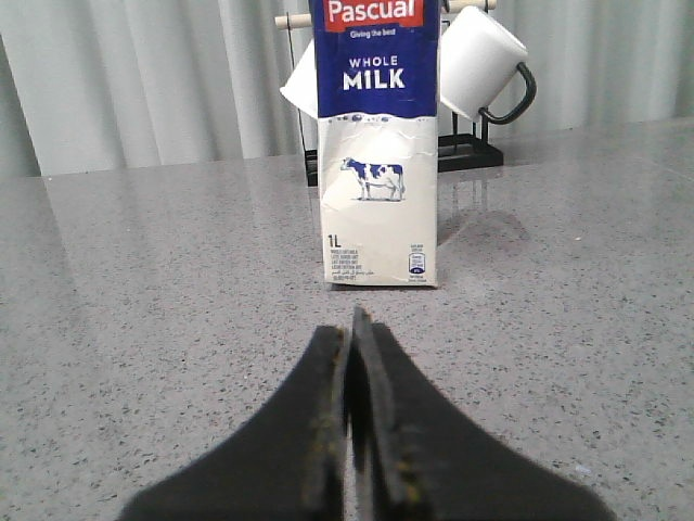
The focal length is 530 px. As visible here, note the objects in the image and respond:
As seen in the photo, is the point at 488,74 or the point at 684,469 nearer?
the point at 684,469

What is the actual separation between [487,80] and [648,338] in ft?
1.143

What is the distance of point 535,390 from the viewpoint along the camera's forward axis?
0.798 ft

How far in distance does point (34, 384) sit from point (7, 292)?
147 millimetres

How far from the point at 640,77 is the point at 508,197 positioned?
419 millimetres

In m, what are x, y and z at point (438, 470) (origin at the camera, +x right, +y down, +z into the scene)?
(0.011, 0.028, 0.064)

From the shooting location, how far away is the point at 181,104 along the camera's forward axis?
0.739m

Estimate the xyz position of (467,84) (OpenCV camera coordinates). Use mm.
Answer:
(124, -157, 550)

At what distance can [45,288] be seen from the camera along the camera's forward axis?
1.307ft

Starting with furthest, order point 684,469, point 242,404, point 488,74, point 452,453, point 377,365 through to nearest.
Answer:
point 488,74 > point 242,404 > point 684,469 > point 377,365 > point 452,453

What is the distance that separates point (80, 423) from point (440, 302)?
203 millimetres

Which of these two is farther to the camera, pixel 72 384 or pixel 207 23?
pixel 207 23

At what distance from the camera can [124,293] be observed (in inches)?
14.83

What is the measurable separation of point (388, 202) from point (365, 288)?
0.208 feet

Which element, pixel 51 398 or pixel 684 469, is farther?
pixel 51 398

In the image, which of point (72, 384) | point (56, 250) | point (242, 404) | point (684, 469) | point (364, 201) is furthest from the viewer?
point (56, 250)

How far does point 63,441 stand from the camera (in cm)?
24.0

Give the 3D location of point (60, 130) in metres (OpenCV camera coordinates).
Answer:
(-0.398, -0.146, 0.742)

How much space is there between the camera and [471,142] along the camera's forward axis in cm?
69.1

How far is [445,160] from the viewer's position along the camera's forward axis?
1.983 ft

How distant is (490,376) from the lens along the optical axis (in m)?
0.256

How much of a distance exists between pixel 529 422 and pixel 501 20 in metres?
0.638

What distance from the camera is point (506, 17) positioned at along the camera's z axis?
0.725 meters
